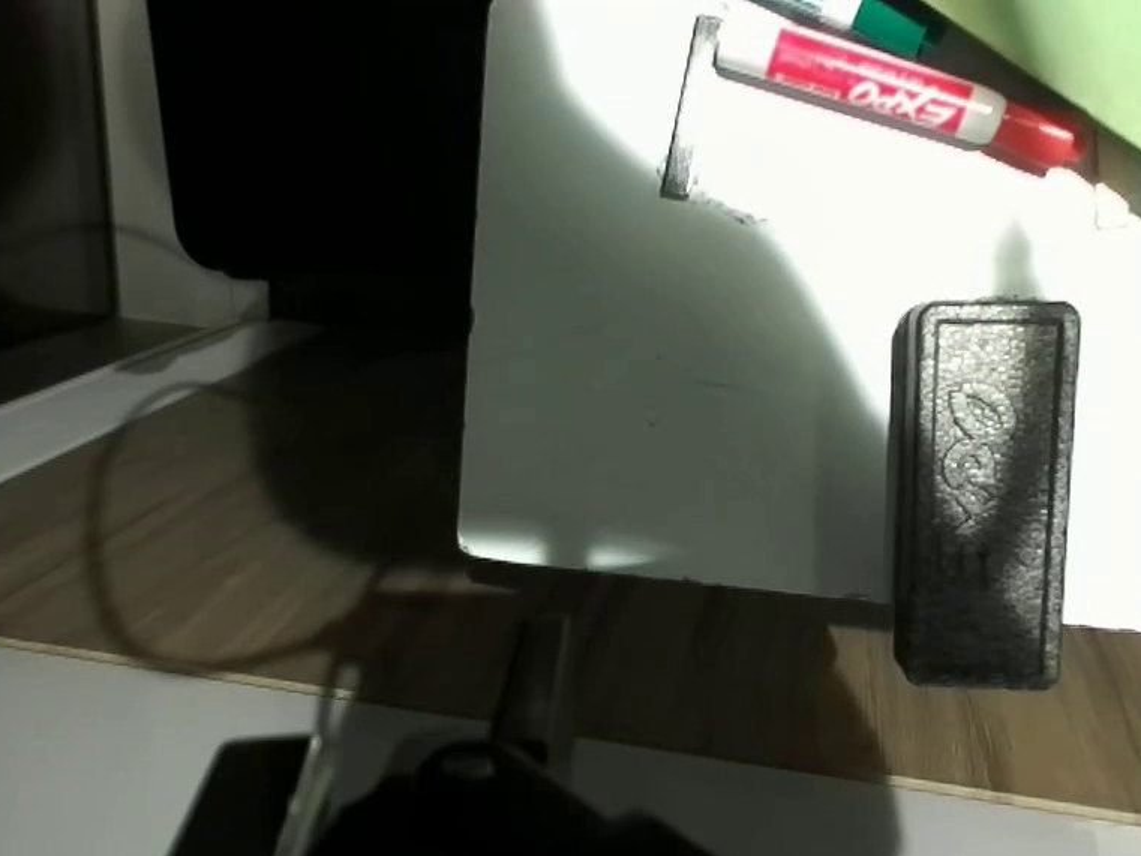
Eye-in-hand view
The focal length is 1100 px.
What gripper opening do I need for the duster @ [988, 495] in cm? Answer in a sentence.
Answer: The span of the duster @ [988, 495] from edge to edge is 5.6 cm.
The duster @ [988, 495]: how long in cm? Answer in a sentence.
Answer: At its longest, the duster @ [988, 495] measures roughly 12.6 cm.
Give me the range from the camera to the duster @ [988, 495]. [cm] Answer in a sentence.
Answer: The duster @ [988, 495] is at a depth of 36.1 cm.
